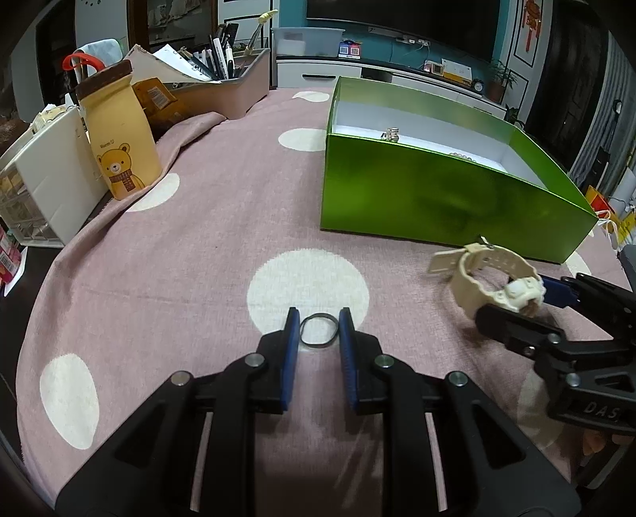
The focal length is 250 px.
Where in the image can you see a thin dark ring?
(318, 331)

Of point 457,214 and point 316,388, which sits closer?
point 316,388

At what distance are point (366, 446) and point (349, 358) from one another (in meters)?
0.056

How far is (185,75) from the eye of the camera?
0.219 meters

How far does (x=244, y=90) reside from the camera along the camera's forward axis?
304 mm

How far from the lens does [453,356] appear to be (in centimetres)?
11.9

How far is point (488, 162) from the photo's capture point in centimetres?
28.6

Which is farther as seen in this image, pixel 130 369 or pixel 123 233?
pixel 123 233

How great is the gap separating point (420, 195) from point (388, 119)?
0.201 m

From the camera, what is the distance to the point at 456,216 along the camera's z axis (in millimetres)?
149

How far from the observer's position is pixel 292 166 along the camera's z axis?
0.755 feet

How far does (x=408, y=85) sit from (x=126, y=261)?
2.000m

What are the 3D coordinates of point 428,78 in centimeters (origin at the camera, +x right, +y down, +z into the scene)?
(84.5, -132.5, 138.1)

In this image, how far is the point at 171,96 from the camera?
238mm

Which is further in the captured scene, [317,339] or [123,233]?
[123,233]

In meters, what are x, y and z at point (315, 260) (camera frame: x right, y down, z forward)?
(-0.001, 0.005, 0.159)

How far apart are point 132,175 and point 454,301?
0.300 meters

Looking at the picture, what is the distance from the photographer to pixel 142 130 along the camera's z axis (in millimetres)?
174
